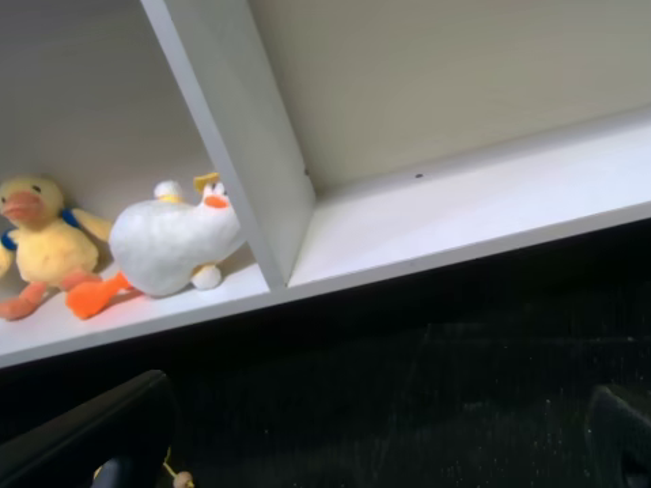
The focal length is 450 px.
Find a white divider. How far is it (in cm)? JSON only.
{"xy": [205, 27], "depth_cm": 29.2}
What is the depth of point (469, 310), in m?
0.384
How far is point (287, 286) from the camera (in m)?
0.322
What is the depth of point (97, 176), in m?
0.443
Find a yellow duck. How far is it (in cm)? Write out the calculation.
Position in the image: (49, 245)
Edge pixels: (34, 310), (57, 186)
Size in pixels = √((57 - 34)² + (310 - 186)²) = 126 px
Physical size ≈ 11.9 cm
Distance from the camera = focal length · physical size / size in pixels = 450 · 11.9 / 126 = 42.5 cm
